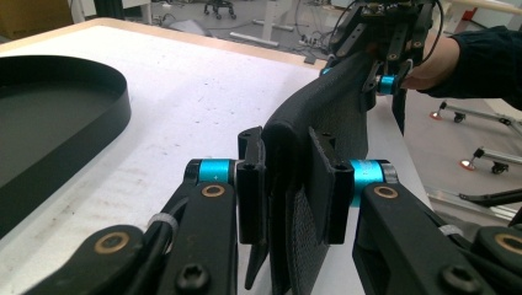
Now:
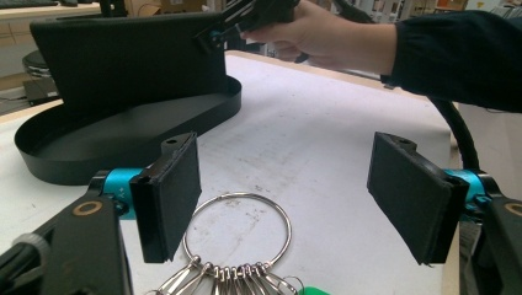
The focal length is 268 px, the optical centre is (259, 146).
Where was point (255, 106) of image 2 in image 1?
[154, 109]
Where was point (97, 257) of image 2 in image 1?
on the gripper
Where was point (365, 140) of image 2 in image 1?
hidden
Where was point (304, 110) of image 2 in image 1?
[227, 107]
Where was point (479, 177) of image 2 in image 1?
on the gripper
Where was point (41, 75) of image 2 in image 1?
out of view
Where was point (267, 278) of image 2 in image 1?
out of view
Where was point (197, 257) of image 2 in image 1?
out of view
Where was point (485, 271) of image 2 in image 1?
on the gripper
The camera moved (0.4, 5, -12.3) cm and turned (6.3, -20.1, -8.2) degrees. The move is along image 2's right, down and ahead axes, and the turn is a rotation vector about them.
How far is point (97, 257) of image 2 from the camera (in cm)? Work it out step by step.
Match in image 1: it moves with the camera, so can't triangulate
Depth ~ 5.0 cm
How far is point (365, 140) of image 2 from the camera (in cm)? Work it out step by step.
Match in image 1: hidden, so can't triangulate
Depth ~ 35.4 cm
